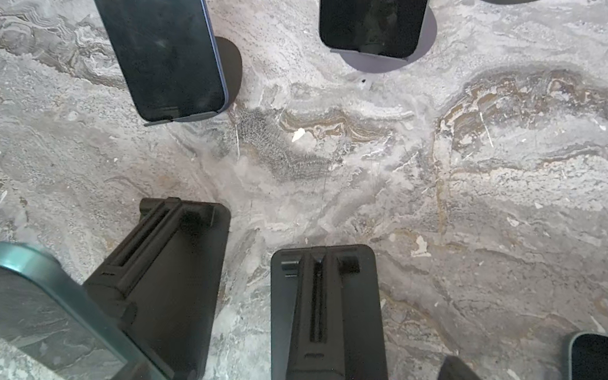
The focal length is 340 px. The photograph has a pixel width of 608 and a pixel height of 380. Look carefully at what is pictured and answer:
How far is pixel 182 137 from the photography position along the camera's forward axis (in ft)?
0.942

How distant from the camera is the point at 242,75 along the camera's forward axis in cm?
29.7

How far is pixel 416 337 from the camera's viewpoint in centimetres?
21.4

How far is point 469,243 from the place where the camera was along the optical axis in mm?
226

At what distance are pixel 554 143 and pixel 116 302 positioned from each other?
285 mm

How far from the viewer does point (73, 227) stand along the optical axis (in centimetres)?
27.7

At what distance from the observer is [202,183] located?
27.1 cm

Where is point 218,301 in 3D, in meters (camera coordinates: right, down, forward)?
(-0.060, 0.073, 0.241)

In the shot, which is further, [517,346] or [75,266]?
[75,266]

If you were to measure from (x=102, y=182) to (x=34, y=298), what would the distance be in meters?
0.189

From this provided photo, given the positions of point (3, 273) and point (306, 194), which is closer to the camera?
point (3, 273)

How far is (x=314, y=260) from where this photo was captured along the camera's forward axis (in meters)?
0.209

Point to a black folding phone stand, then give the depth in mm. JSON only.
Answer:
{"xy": [325, 305], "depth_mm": 178}

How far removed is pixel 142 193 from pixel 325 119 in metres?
0.159

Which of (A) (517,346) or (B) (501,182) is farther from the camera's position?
(B) (501,182)

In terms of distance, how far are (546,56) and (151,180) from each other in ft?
1.046

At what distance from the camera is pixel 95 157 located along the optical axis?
0.295 metres

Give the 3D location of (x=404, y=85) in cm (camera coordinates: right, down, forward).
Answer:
(7.8, -7.7, 26.8)
